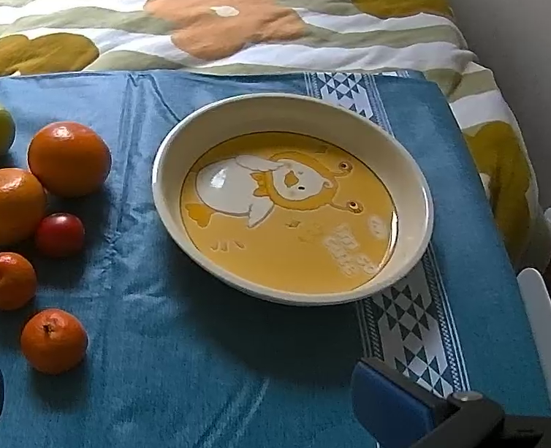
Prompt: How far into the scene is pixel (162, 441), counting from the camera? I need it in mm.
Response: 279 millimetres.

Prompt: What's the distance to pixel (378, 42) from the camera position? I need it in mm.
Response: 936 millimetres.

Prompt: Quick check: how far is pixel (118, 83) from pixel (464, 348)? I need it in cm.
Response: 37.0 centimetres.

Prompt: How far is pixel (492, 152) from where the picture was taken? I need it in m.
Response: 0.752 metres.

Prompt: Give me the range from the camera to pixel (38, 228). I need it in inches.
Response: 13.2 inches.

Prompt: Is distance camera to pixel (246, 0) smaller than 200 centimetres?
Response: Yes.

